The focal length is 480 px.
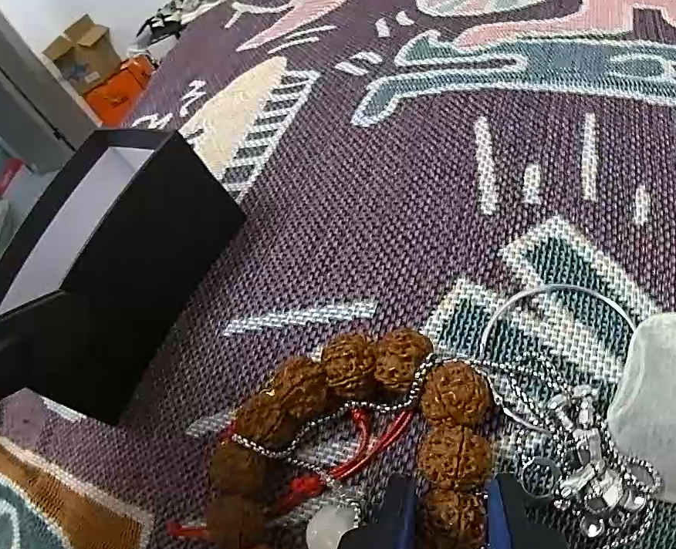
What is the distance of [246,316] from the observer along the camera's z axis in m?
0.192

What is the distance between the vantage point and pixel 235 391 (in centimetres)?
17.3

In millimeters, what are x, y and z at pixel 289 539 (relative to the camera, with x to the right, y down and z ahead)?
(-19, 81, 133)

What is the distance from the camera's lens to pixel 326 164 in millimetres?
226

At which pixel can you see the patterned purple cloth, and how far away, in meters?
(596, 186), 0.160 meters

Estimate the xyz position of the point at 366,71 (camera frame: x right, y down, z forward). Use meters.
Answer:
(0.011, -0.121, 0.265)

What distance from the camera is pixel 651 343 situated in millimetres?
116

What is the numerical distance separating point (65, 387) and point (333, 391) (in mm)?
116

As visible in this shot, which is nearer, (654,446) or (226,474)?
(654,446)

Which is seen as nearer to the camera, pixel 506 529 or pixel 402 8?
pixel 506 529

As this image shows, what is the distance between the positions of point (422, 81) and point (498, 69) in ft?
0.131

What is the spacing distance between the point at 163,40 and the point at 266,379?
206.9 cm

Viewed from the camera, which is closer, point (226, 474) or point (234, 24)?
point (226, 474)

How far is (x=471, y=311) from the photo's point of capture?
151 mm

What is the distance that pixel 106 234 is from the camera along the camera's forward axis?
17.1 centimetres

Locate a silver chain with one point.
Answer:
(581, 456)

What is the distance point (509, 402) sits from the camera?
0.424 ft

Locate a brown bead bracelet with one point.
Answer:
[357, 372]

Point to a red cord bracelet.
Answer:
(365, 456)

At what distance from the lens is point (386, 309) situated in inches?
6.53

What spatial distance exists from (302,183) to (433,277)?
91 millimetres

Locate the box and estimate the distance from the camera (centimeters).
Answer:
(133, 248), 18.2 centimeters
